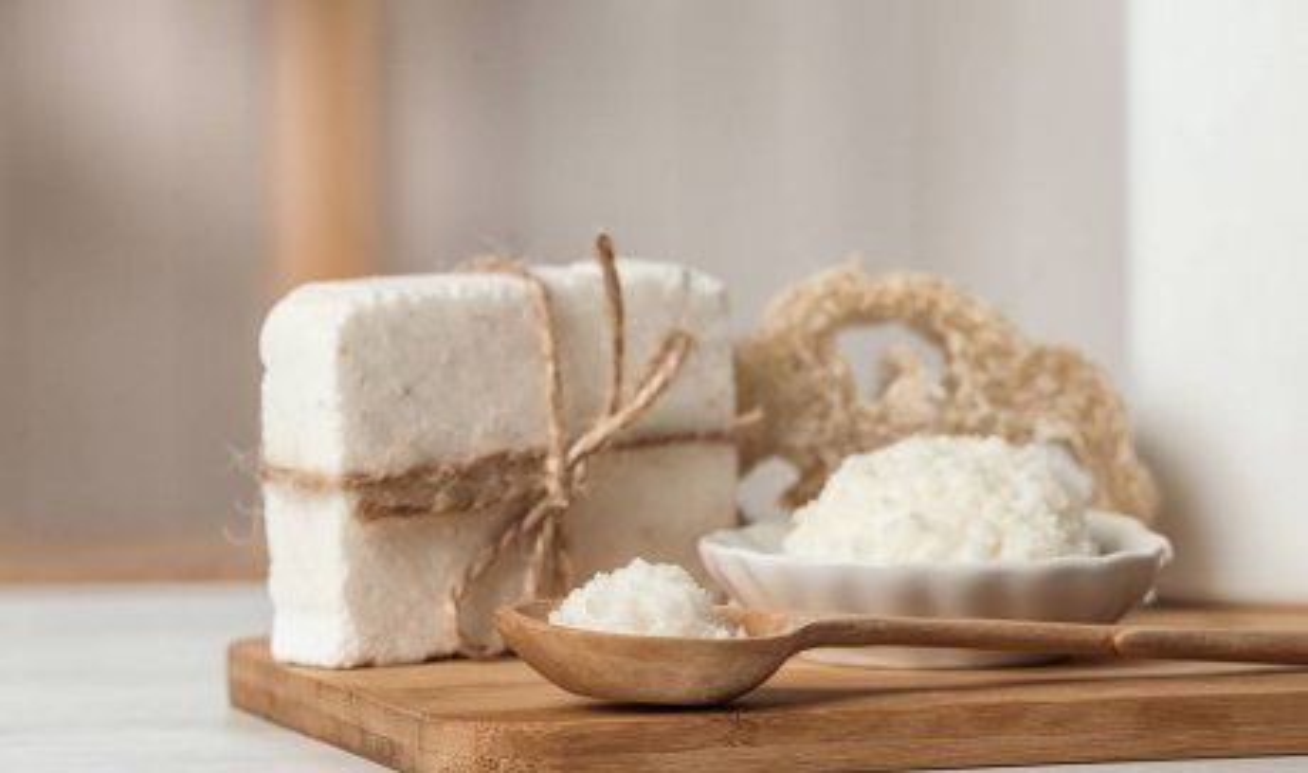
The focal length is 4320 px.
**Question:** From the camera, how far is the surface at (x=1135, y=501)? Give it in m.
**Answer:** Roughly 0.939 m.

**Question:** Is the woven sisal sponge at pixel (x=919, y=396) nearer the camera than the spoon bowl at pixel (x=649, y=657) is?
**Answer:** No.

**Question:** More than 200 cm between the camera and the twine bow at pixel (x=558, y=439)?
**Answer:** No.

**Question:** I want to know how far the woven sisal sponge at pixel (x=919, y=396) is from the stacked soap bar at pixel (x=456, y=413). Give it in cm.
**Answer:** Roughly 13.3 cm.

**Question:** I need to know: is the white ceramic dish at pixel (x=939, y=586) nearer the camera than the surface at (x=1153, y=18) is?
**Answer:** Yes.

